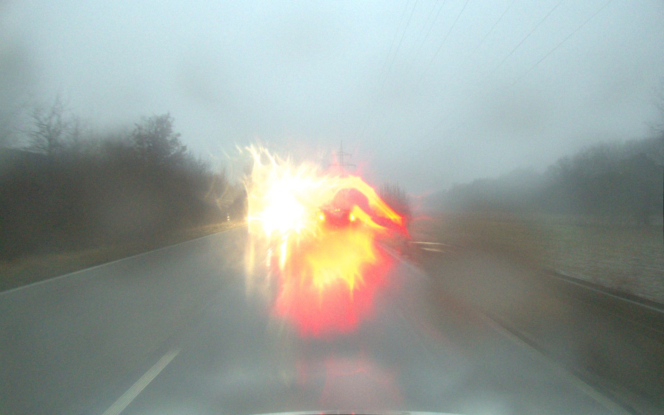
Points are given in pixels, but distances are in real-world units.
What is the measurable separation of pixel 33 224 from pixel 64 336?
47.0 ft

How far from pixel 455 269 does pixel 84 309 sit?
755 centimetres

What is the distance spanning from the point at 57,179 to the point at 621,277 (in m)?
23.1

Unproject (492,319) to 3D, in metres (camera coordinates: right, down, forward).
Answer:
(2.14, 1.52, 7.74)

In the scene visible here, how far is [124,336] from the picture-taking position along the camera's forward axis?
6.56m

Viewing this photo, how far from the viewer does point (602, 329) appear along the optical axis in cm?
681

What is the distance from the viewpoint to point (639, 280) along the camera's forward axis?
606 centimetres

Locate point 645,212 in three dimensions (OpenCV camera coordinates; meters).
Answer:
(3.18, 0.08, 5.76)

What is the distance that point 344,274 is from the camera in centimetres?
1988

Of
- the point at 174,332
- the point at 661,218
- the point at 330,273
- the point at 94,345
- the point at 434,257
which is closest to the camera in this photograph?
the point at 661,218

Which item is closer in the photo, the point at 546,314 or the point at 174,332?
the point at 174,332

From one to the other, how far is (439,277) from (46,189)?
57.3ft

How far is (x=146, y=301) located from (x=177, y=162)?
2982 cm

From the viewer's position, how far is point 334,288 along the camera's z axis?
20.0 m

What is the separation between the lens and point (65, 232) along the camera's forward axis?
70.5 feet

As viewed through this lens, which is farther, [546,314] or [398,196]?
[398,196]

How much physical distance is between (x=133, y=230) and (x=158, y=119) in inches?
418

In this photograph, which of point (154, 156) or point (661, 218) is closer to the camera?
point (661, 218)

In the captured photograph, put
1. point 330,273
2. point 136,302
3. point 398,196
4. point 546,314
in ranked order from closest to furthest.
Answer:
1. point 546,314
2. point 136,302
3. point 330,273
4. point 398,196

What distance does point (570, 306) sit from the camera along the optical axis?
26.0 ft

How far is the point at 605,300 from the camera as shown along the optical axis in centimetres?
631

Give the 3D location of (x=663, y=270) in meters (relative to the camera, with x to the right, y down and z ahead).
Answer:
(3.28, 0.64, 5.63)

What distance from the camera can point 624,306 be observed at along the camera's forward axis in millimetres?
6063
